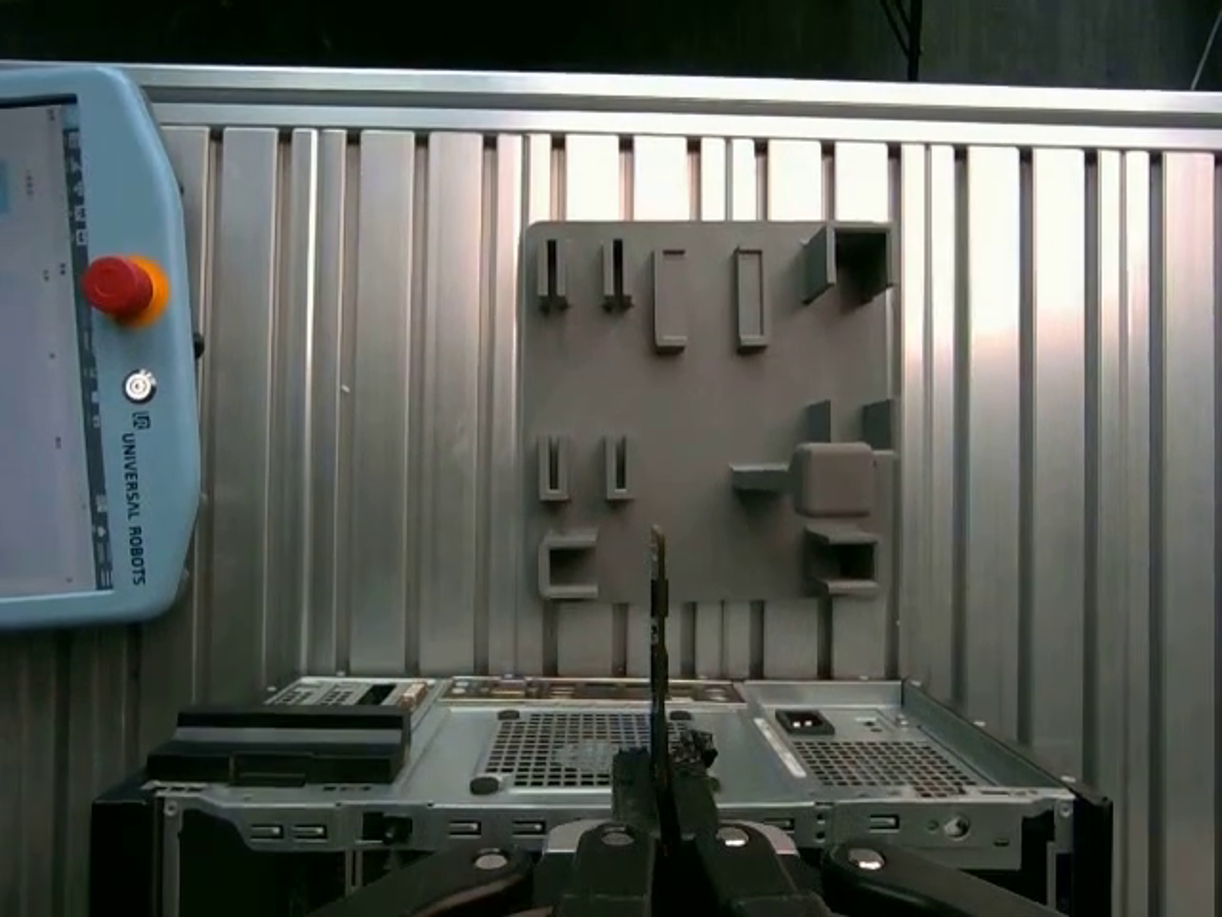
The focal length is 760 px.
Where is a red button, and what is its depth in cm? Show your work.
Pixel: (117, 285)
Edge pixels: (96, 308), (138, 266)
Size in pixels = √((138 − 96)² + (308 − 266)²) = 59 px
Real size ≈ 2.9 cm
Depth = focal length × real size / size in pixels = 760 × 2.9 / 59 = 37.4 cm
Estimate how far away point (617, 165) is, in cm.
44.0
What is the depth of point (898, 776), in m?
0.30
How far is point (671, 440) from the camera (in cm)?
43.1
